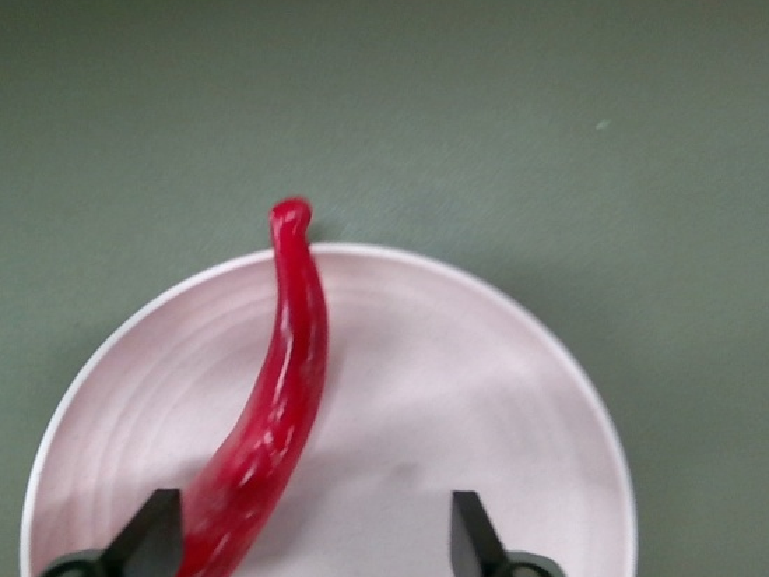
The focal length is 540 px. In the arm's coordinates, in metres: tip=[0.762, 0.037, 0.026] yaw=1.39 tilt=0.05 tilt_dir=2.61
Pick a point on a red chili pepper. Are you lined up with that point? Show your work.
Red chili pepper: pixel (232, 493)
Spot straight below the gripper: (320, 475)
Gap right in the picture ≈ -0.026 m
Gap up in the picture ≈ 0.004 m
Picture right, in the arm's axes = (cos(yaw), sin(yaw)) = (cos(1.39), sin(1.39)) = (0.180, 0.984)
Picture up, in the arm's axes = (-sin(yaw), cos(yaw)) = (-0.984, 0.180)
Move = gap right × picture right + gap up × picture up = -0.026 × (0.180, 0.984) + 0.004 × (-0.984, 0.180) = (-0.009, -0.025) m
New position = tip + move = (0.762, 0.037) + (-0.009, -0.025) = (0.753, 0.012) m
Distance to move = √((-0.009)² + (-0.025)²) = 0.027 m
Lined up (within 0.02 m)? 0.027 ≥ 0.02, so no
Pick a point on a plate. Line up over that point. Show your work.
Plate: pixel (453, 391)
Spot straight below the gripper: (320, 475)
Gap right in the picture ≈ 0.046 m
Gap up in the picture ≈ 0.030 m
Picture right, in the arm's axes = (cos(yaw), sin(yaw)) = (cos(1.39), sin(1.39)) = (0.180, 0.984)
Picture up, in the arm's axes = (-sin(yaw), cos(yaw)) = (-0.984, 0.180)
Move = gap right × picture right + gap up × picture up = 0.046 × (0.180, 0.984) + 0.030 × (-0.984, 0.180) = (-0.021, 0.051) m
New position = tip + move = (0.762, 0.037) + (-0.021, 0.051) = (0.741, 0.088) m
Distance to move = √((-0.021)² + 0.051²) = 0.055 m
Lined up before moving (within 0.02 m)? 0.055 ≥ 0.02, so no
